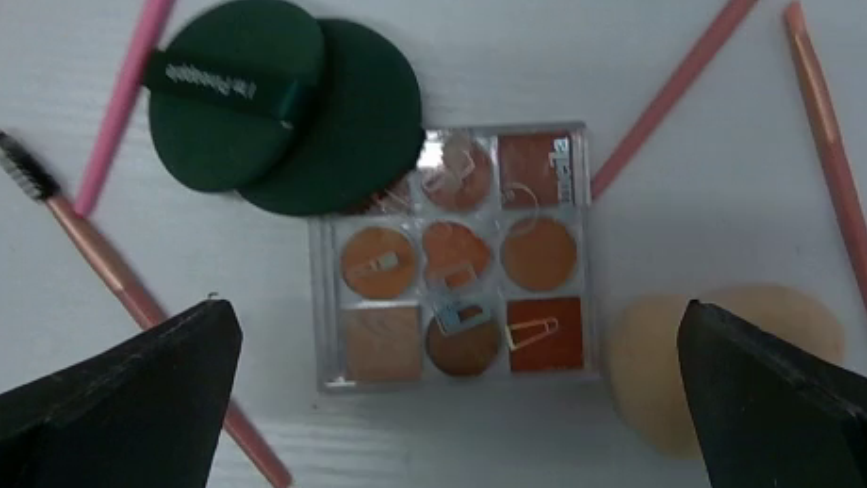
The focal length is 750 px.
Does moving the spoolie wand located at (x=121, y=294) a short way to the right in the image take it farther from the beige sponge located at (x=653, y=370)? no
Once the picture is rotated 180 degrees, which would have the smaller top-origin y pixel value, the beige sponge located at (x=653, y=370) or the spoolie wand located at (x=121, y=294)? the beige sponge
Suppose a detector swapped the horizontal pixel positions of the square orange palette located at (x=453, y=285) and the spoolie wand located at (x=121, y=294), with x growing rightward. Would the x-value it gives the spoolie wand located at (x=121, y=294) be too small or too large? too large
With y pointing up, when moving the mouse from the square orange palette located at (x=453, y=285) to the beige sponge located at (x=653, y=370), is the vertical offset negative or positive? negative
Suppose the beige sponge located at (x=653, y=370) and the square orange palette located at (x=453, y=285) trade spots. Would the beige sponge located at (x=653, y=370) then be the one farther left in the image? yes
